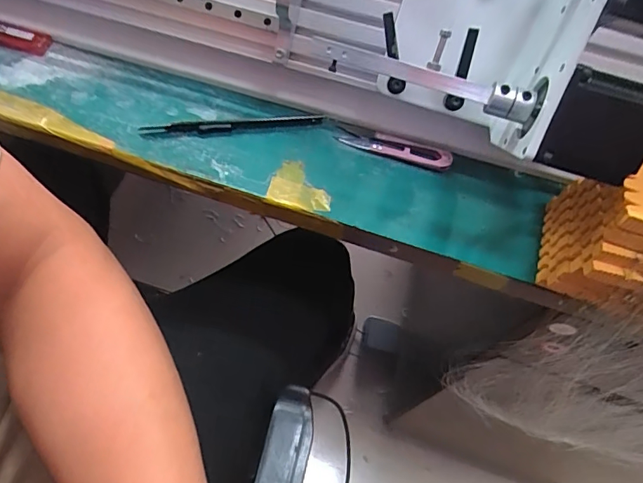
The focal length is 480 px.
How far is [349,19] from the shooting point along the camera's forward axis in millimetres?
397

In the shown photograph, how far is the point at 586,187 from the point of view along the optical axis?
0.358m

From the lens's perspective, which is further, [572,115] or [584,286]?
[584,286]

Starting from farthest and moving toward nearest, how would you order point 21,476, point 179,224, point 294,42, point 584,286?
1. point 179,224
2. point 294,42
3. point 584,286
4. point 21,476

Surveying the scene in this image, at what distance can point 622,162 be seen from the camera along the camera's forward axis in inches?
11.09

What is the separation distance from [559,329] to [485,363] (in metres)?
0.126

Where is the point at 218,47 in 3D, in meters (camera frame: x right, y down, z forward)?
(-0.090, -0.168, 0.410)

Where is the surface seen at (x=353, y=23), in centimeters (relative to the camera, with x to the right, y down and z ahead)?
(2.6, -18.0, 39.9)

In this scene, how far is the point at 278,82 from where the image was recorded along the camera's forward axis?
0.423 metres

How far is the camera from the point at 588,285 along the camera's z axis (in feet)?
1.136

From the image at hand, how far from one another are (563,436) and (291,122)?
1.504 feet

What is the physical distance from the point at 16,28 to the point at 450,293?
908 mm

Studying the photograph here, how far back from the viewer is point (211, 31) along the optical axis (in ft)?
1.314

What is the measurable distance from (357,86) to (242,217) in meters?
0.822

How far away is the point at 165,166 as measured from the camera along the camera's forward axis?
391mm

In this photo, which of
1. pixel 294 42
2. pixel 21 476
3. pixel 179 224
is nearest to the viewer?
pixel 21 476

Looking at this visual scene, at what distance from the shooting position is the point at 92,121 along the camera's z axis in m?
0.401

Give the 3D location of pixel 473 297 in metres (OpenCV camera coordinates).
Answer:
(0.318, 0.117, 1.032)

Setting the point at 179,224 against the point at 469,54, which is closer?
the point at 469,54

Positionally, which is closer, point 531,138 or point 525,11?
point 531,138

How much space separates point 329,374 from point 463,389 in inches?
21.79

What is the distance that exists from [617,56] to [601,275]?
0.555 ft

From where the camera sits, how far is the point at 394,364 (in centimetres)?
105.6
